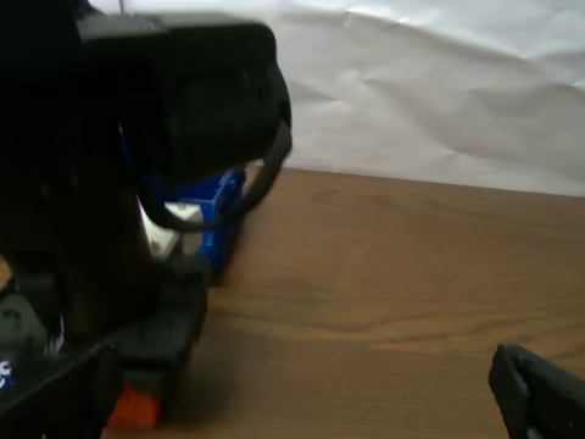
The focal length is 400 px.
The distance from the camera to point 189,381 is 28.1 cm.
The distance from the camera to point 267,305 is 35.1 cm.
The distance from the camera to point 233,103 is 16.5 cm.
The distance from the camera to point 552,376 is 7.4 cm.
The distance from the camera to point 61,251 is 15.7 cm.
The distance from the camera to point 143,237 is 19.1 cm.
